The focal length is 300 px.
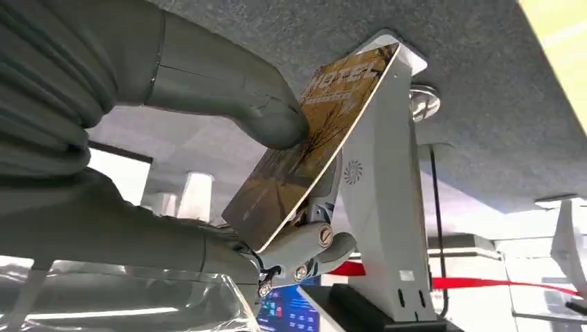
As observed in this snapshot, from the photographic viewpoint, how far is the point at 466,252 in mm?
4692

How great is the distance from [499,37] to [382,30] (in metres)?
0.438

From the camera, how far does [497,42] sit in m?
1.122

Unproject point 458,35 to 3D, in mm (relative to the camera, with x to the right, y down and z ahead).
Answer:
(615, -496, 1109)

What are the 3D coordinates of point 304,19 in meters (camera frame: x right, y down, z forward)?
(0.040, -0.546, 1.090)

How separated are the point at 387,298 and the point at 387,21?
92.9cm

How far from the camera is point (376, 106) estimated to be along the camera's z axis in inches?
41.98

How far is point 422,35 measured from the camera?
1122mm

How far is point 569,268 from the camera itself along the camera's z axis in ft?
8.508

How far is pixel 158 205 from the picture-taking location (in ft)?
11.710

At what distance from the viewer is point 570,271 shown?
8.477 ft

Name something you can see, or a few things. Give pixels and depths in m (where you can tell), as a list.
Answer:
- hotel card (311,149)
- grey kiosk stand (387,227): 0.929 m

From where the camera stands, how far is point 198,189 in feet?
8.981

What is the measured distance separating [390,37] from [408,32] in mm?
75
